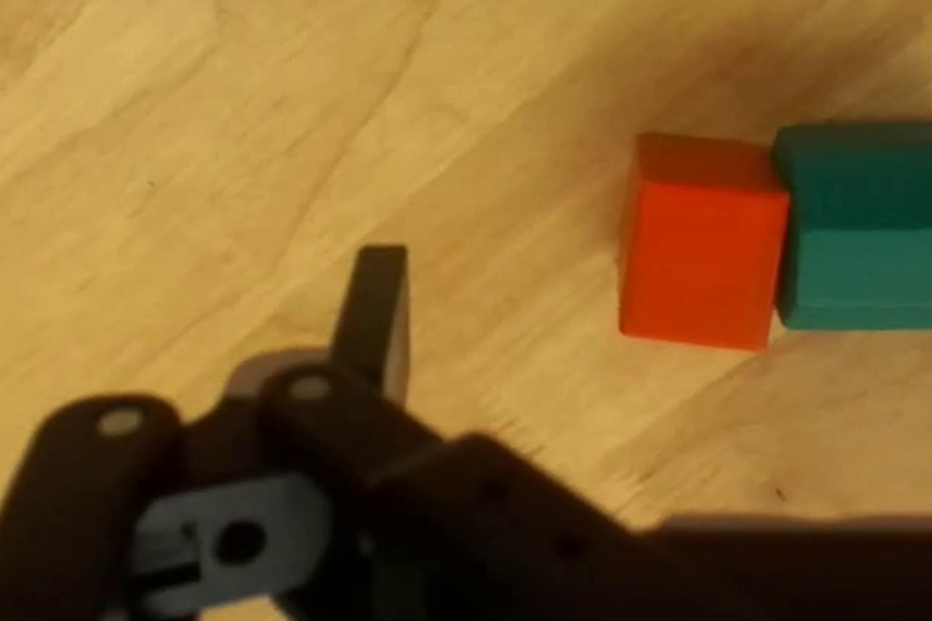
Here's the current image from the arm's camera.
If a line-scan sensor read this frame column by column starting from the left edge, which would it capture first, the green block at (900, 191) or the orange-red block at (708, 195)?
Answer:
The orange-red block.
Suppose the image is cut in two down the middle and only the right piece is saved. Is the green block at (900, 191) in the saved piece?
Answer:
Yes.
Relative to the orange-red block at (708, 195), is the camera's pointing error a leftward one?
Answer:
Yes.
